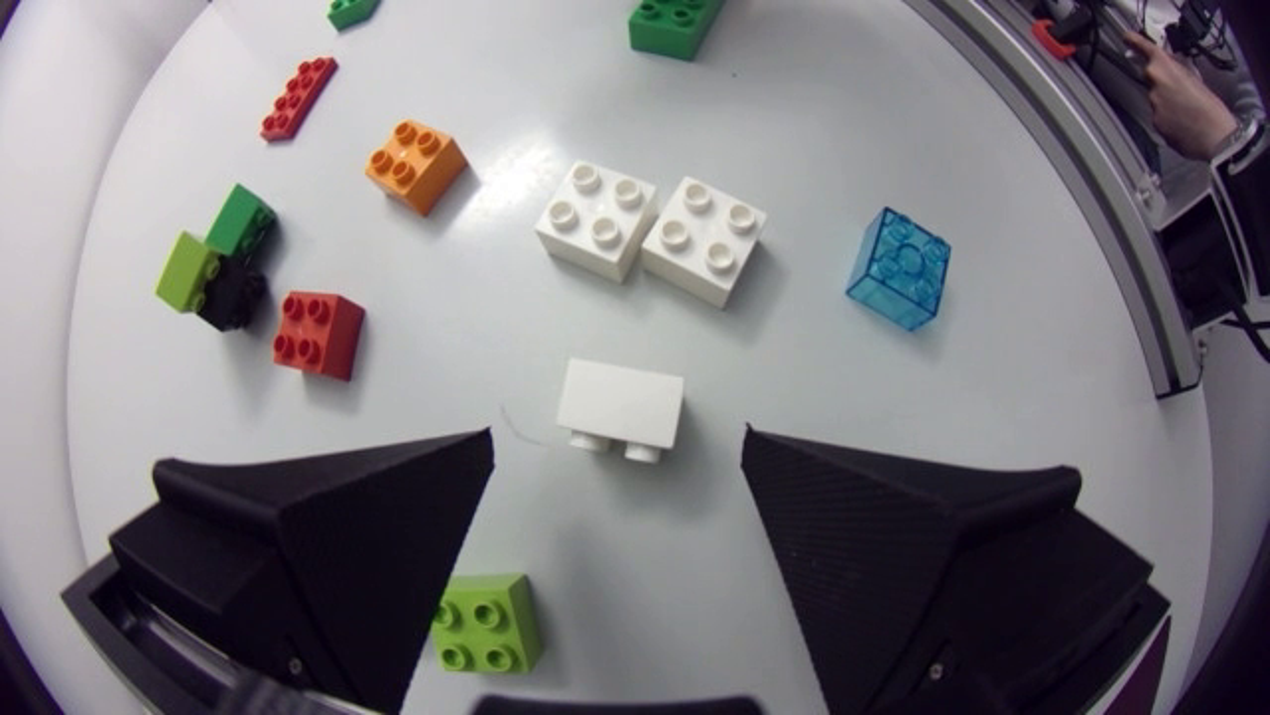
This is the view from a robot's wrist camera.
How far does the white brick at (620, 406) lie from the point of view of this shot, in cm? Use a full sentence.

Along the camera's viewing axis, the white brick at (620, 406) is 11.6 cm out.

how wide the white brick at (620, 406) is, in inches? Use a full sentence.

The width of the white brick at (620, 406) is 0.8 in.

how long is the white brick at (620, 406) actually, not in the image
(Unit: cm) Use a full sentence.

Physically, the white brick at (620, 406) is about 3.2 cm in length.

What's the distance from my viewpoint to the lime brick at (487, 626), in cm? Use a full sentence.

Along the camera's viewing axis, the lime brick at (487, 626) is 11.0 cm out.

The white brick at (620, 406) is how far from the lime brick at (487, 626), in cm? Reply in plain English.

Straight-line distance, the lime brick at (487, 626) to the white brick at (620, 406): 8.0 cm.

